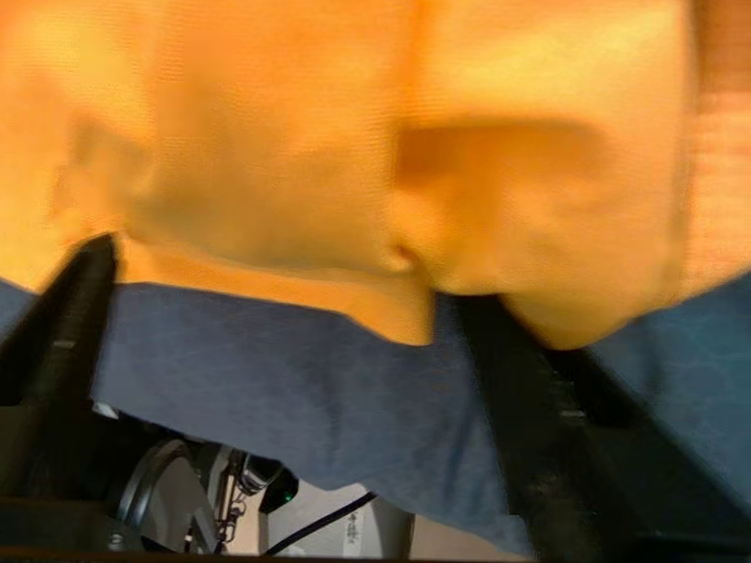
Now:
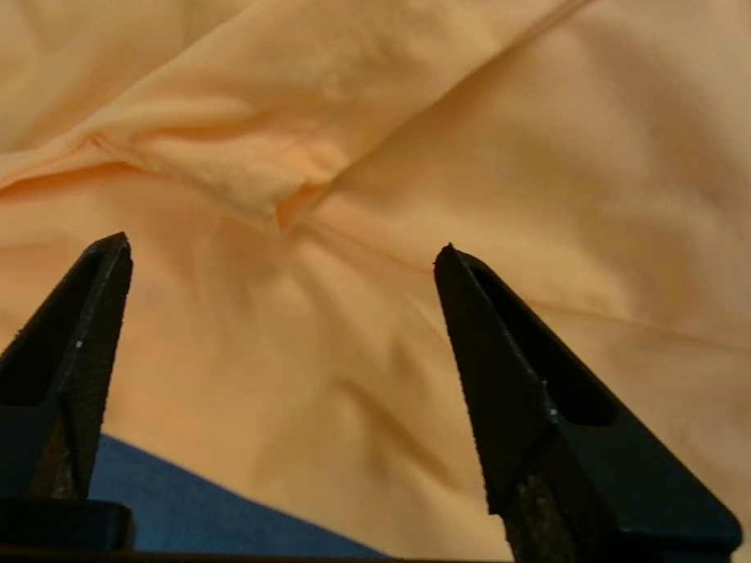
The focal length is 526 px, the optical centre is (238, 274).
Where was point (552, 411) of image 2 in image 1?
on the gripper
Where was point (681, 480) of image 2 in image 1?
on the gripper
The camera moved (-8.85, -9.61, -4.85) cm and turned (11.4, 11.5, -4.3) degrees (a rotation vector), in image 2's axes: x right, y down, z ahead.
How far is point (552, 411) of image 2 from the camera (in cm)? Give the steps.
In image 1: it moves with the camera, so can't triangulate
Depth ≈ 8.1 cm
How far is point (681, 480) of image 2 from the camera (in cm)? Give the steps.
In image 1: it moves with the camera, so can't triangulate
Depth ≈ 7.2 cm
